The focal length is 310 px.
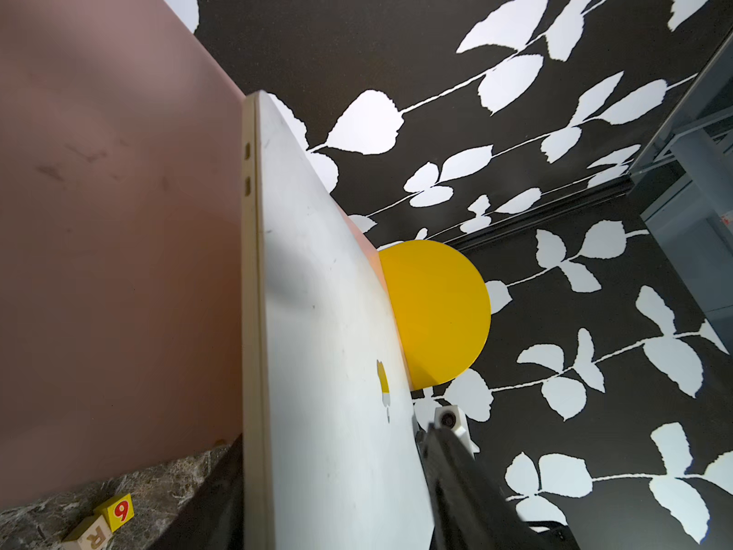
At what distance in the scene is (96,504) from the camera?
1.245ft

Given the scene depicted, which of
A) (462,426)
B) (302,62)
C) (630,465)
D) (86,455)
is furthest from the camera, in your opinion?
(630,465)

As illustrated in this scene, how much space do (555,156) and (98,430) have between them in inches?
26.74

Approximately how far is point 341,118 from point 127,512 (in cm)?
54.5

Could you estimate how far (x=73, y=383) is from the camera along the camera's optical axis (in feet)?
0.23

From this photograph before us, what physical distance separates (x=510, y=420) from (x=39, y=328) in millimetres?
780

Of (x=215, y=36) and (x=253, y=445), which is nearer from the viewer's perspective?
(x=253, y=445)

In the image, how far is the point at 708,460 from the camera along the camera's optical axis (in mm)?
581

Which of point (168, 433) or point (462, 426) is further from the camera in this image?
point (462, 426)

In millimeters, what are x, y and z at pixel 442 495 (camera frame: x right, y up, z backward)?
(20, -56, -87)

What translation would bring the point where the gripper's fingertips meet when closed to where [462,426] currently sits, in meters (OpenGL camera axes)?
(0.113, -0.111, -0.262)

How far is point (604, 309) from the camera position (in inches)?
26.84

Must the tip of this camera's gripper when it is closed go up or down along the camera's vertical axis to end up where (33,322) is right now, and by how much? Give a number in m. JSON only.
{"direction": "up", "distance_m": 0.038}

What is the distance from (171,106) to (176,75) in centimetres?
2.3

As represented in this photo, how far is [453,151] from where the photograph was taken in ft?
1.59

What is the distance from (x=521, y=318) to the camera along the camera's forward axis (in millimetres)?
729

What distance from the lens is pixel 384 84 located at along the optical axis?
34.9cm

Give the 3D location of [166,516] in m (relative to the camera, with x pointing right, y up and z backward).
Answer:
(-0.304, -0.342, -0.456)

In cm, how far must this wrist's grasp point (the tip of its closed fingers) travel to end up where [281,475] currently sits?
2.8

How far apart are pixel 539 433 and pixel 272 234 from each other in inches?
29.80

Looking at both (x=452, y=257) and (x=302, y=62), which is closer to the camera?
(x=302, y=62)

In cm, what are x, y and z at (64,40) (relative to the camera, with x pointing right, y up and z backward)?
(-9.9, 7.2, -9.3)

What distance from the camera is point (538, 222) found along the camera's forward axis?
75.4 cm

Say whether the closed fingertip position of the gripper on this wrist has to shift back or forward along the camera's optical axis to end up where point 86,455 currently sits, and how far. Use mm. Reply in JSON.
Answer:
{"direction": "back", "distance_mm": 26}

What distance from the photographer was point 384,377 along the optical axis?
23.3cm

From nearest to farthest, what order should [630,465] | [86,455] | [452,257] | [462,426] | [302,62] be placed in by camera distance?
1. [86,455]
2. [302,62]
3. [462,426]
4. [452,257]
5. [630,465]

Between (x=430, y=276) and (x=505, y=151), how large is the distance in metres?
0.24
